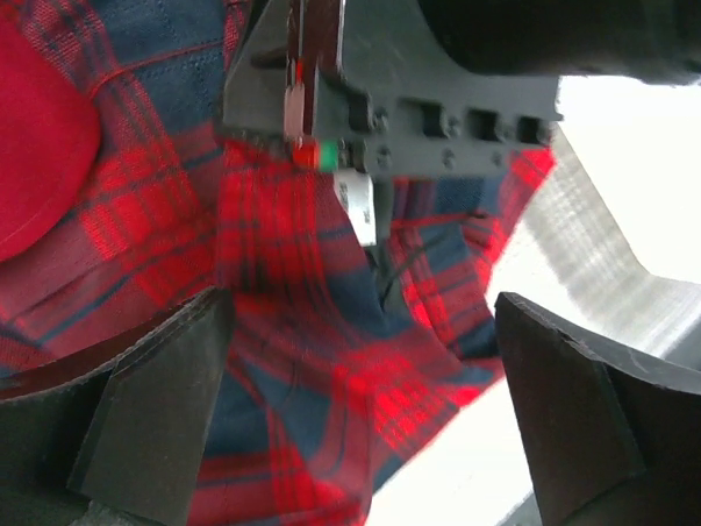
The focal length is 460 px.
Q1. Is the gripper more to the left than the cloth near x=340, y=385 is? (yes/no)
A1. No.

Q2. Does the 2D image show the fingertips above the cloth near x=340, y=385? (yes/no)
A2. Yes.

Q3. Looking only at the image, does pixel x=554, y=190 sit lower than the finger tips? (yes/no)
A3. No.

